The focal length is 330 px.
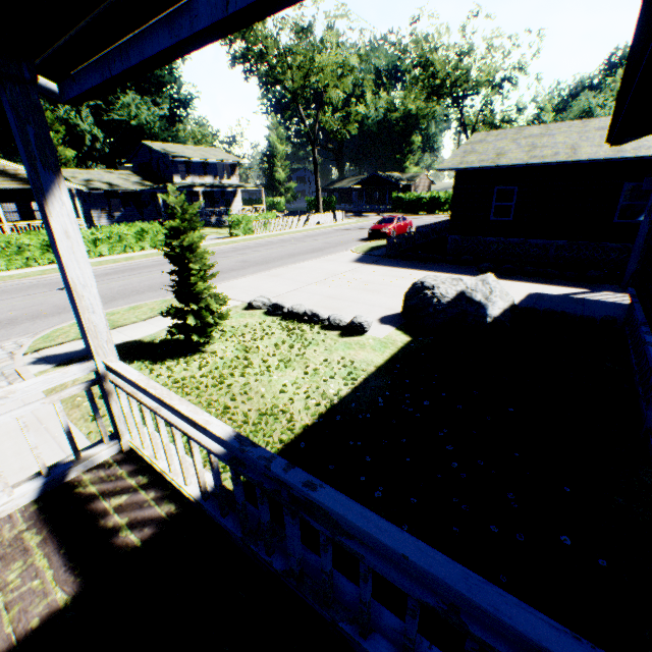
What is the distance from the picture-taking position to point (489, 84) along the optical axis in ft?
184

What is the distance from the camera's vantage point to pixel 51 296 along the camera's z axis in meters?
13.0

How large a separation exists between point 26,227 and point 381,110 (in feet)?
236

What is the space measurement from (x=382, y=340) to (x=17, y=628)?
23.8 ft

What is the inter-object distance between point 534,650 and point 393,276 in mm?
13910

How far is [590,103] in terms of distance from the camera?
70.2 metres

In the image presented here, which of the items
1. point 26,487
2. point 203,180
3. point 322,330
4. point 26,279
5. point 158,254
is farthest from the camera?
point 203,180

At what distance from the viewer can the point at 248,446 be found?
6.63ft

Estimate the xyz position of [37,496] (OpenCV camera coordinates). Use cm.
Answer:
(-266, 157, 300)

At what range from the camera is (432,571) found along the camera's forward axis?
1332mm

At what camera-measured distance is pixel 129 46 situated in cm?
217

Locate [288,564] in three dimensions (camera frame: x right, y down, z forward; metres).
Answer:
(-0.26, 1.67, 2.28)

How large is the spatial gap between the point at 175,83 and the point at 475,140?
5493 centimetres

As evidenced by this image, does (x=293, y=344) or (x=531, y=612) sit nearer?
(x=531, y=612)

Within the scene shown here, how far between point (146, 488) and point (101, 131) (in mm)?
63968

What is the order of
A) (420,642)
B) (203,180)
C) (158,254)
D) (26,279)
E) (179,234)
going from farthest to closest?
(203,180) > (158,254) > (26,279) > (179,234) > (420,642)

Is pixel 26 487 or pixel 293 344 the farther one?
pixel 293 344

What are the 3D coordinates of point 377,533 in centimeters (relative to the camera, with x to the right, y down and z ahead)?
(23, 94, 149)

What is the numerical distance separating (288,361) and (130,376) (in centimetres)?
461

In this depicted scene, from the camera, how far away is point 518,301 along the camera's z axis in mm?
10875

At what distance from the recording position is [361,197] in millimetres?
69312

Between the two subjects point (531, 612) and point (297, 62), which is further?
point (297, 62)

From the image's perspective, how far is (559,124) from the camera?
1781cm
